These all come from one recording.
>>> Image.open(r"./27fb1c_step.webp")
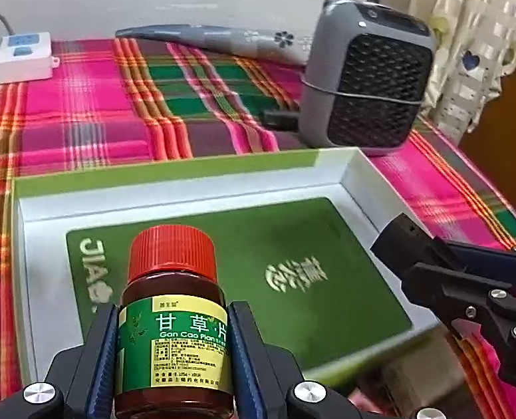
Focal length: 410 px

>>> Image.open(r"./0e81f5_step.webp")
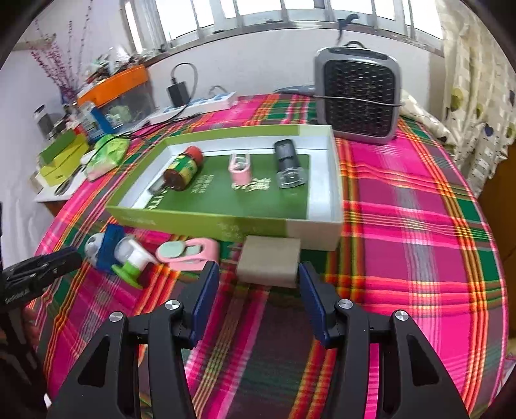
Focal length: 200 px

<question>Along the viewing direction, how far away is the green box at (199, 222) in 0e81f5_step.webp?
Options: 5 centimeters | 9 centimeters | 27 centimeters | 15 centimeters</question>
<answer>15 centimeters</answer>
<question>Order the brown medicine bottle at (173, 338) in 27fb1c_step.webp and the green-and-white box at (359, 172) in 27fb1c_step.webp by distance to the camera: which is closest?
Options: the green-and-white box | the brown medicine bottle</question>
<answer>the brown medicine bottle</answer>
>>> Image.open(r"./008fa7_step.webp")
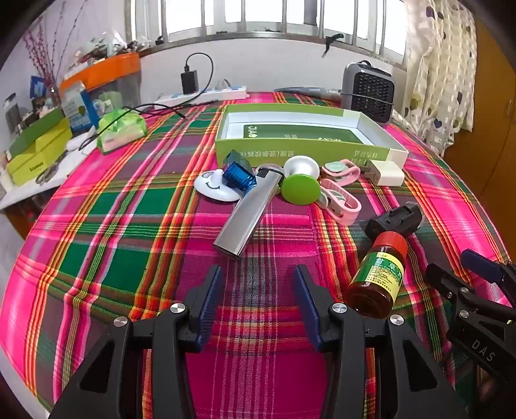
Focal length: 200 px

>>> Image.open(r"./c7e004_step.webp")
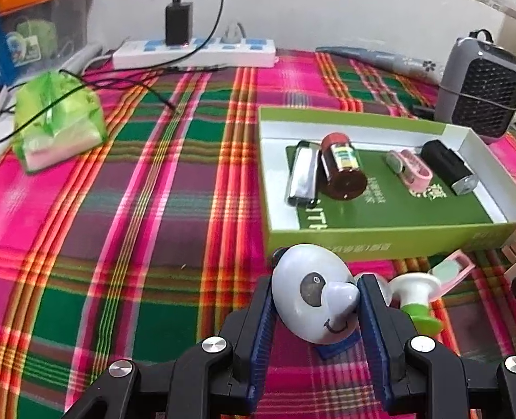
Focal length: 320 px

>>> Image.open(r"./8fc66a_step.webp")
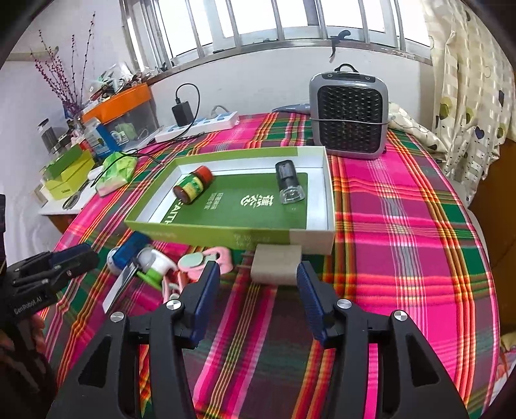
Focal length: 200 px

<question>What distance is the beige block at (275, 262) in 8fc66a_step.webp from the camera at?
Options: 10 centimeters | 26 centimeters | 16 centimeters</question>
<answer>16 centimeters</answer>
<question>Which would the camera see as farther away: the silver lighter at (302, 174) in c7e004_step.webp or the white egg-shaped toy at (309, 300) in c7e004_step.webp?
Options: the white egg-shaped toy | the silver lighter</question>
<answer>the silver lighter</answer>
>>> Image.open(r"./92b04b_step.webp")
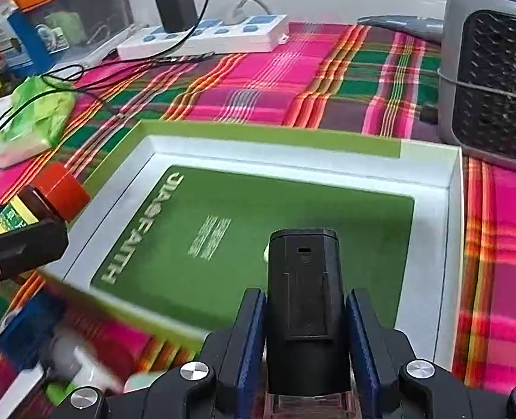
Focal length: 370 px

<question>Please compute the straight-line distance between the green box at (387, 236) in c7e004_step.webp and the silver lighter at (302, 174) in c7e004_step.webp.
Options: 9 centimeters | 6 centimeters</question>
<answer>9 centimeters</answer>
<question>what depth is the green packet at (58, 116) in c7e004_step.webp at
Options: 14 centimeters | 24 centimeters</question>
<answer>24 centimeters</answer>
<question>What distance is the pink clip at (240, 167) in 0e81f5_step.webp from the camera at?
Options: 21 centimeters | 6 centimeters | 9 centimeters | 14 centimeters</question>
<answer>21 centimeters</answer>
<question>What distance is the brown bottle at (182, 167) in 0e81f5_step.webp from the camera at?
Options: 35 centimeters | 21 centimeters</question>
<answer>21 centimeters</answer>
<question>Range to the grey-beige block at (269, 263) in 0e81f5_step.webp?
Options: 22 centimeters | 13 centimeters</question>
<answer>13 centimeters</answer>
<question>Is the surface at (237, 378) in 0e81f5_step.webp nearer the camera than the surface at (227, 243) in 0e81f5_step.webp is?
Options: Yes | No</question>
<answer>Yes</answer>
